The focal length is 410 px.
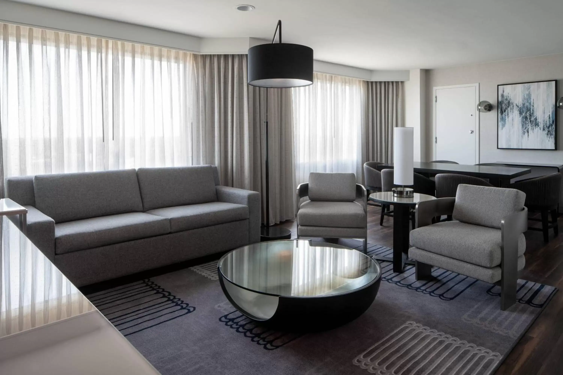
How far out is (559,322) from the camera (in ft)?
8.31

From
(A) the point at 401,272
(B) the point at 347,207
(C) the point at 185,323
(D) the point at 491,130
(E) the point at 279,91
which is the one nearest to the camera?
(C) the point at 185,323

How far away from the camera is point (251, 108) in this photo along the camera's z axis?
501 centimetres

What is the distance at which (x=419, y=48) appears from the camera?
5.43 meters

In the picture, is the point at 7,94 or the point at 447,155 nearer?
the point at 7,94

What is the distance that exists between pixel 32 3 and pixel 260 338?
3367mm

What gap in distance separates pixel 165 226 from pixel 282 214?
235 centimetres

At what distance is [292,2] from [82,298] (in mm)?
3290

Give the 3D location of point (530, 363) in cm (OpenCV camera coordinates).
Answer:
(127, 90, 208)

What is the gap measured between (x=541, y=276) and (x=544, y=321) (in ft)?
3.16

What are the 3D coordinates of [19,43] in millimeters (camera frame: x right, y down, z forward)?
(-2294, -1265, 3576)

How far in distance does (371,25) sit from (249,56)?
1845 mm

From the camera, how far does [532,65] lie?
19.9 feet

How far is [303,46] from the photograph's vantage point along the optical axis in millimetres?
2930

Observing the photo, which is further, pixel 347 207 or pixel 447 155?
pixel 447 155

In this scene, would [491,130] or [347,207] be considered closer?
[347,207]

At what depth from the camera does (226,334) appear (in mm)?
2410

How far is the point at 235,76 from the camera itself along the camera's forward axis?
4.91m

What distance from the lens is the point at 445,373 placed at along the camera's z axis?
200 cm

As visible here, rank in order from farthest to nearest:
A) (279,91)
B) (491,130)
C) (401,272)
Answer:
1. (491,130)
2. (279,91)
3. (401,272)

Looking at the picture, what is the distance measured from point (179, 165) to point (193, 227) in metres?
1.24

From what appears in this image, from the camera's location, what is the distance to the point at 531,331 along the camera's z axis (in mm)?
2422

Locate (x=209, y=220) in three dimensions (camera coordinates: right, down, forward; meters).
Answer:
(-0.68, 0.31, 3.82)
